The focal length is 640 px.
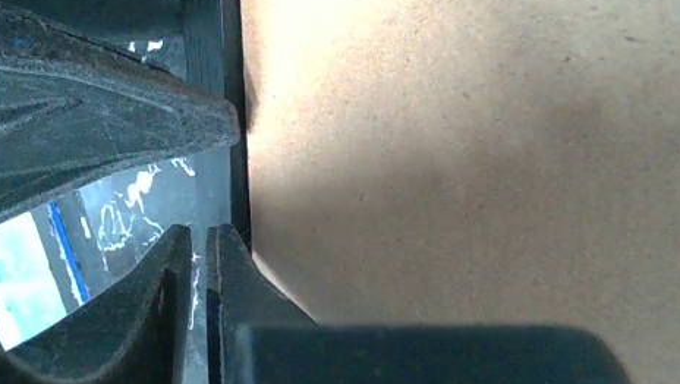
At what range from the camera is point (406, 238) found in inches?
4.47

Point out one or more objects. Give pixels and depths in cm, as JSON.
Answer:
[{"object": "board", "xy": [545, 68], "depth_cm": 8.5}, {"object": "rail", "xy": [205, 21], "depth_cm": 13.3}]

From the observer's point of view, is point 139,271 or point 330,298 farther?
point 330,298

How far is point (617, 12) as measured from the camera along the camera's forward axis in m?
0.076

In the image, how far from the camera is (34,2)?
135 millimetres

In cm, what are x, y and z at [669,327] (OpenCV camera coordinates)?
(3.9, 1.6, 8.5)

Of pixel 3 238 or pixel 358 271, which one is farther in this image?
pixel 3 238

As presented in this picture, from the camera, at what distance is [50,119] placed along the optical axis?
114 mm

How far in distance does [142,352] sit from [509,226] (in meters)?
0.054

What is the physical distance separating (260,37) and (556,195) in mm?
66

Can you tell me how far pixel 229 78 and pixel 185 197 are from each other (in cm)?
9.3

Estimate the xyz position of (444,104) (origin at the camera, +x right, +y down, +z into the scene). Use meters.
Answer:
(0.015, -0.013, 0.098)

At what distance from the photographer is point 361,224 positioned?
0.121 metres

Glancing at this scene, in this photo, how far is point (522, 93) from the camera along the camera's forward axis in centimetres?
8.8

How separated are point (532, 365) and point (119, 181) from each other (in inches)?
10.14

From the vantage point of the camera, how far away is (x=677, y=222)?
0.080 m

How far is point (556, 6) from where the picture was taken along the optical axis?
3.19 inches

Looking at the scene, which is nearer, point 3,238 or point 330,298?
point 330,298
